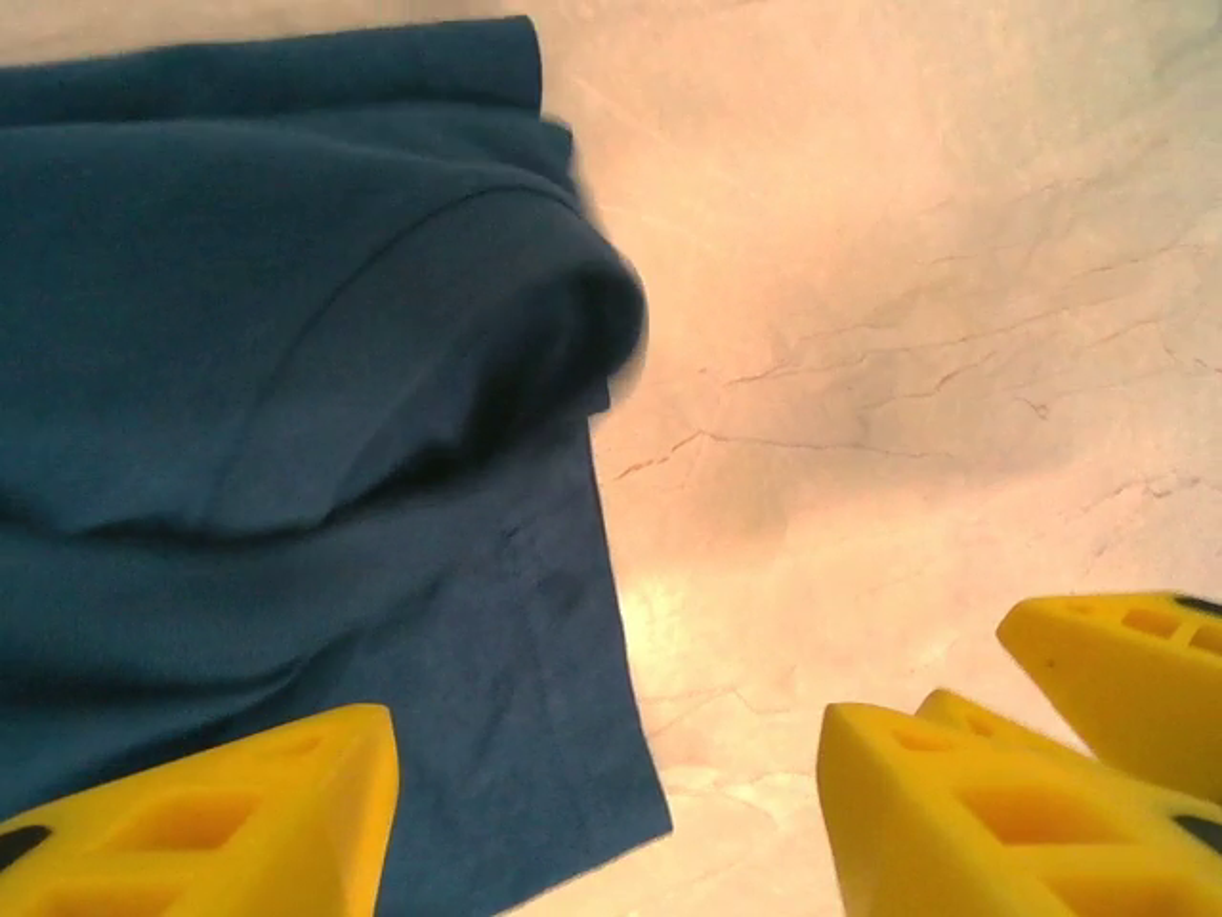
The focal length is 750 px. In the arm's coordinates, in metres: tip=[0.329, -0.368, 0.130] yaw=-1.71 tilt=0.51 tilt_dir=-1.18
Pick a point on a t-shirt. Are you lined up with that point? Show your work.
T-shirt: pixel (287, 383)
Spot straight below the gripper: (429, 537)
Gap right in the image ≈ -0.029 m
Gap up in the image ≈ 0.039 m
Image right, in the arm's axes = (cos(yaw), sin(yaw)) = (cos(-1.71), sin(-1.71)) = (-0.139, -0.990)
Image up, in the arm's axes = (-sin(yaw), cos(yaw)) = (0.990, -0.139)
Move = gap right · image right + gap up · image up = -0.029 · (-0.139, -0.990) + 0.039 · (0.990, -0.139) = (0.043, 0.023) m
New position = tip + move = (0.329, -0.368) + (0.043, 0.023) = (0.372, -0.345) m
Distance to move = √(0.043² + 0.023²) = 0.049 m
Lined up (within 0.02 m)? 0.049 ≥ 0.02, so no
